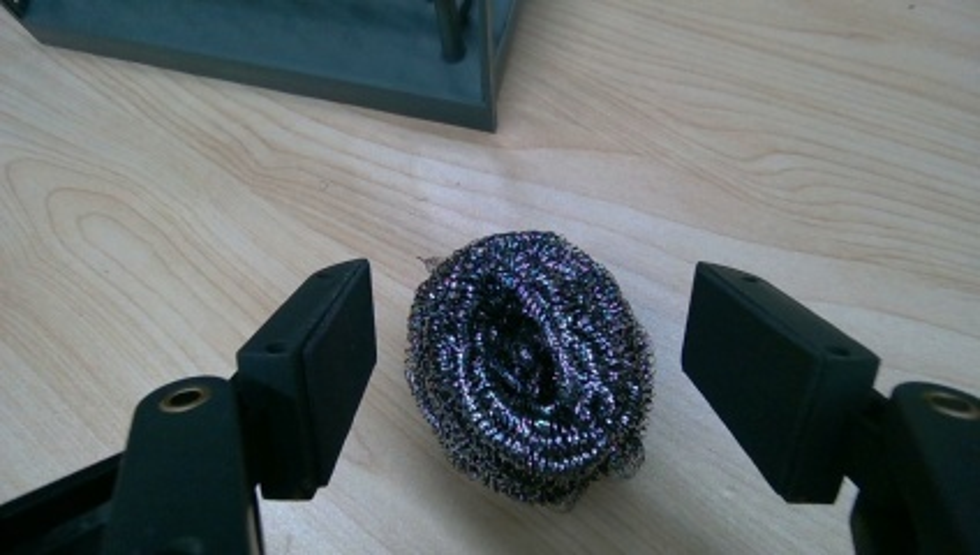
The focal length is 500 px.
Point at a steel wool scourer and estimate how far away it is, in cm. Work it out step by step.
Location: (525, 364)
Endpoints: (425, 420), (633, 313)
Size in the image = √((633 - 425)² + (420 - 313)²) = 234 px
True size ≈ 5.3 cm
Depth = focal length × true size / size in the image = 500 × 5.3 / 234 = 11.3 cm
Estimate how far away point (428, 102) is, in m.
0.186
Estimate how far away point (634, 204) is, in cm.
17.2
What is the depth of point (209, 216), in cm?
18.4
